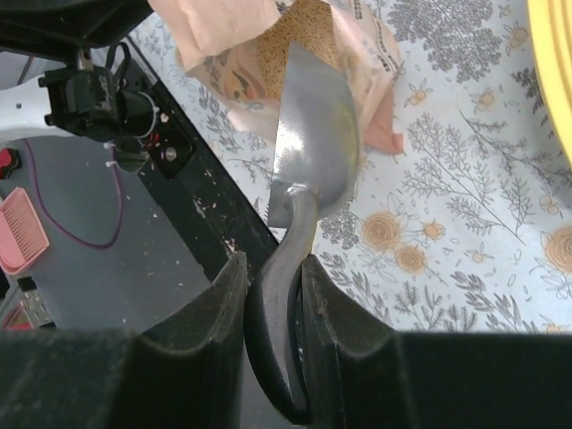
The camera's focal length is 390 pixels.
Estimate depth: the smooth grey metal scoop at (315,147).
~16.7 cm
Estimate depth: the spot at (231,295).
~10.1 cm
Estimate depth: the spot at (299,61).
~17.9 cm
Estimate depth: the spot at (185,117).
~54.5 cm
